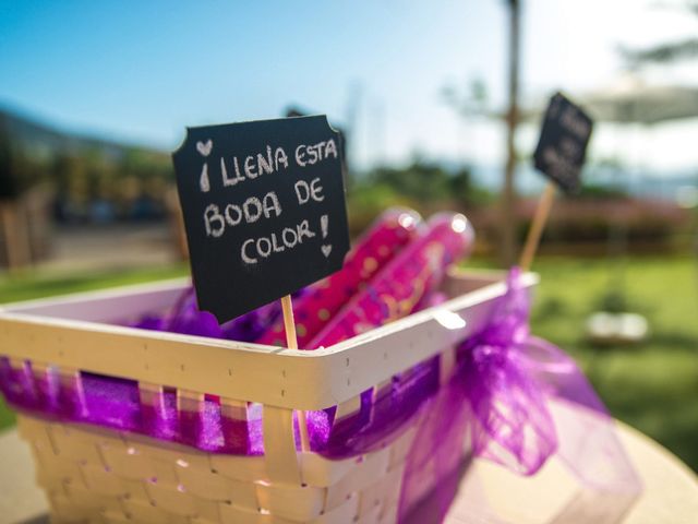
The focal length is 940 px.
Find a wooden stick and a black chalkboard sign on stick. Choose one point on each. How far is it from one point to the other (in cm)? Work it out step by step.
Wooden stick: pixel (295, 346), depth: about 38.8 cm
Black chalkboard sign on stick: pixel (261, 214), depth: about 38.1 cm
Difference in the image plane: about 5.5 cm
Depth difference = 38.8 - 38.1 = 0.7 cm
Distance = sqrt(difference in the image plane^2 + depth difference^2) = sqrt(5.5^2 + 0.7^2) = 5.5 cm
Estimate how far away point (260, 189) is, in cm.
38.1
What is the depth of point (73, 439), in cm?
45.3
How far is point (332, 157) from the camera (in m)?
0.407
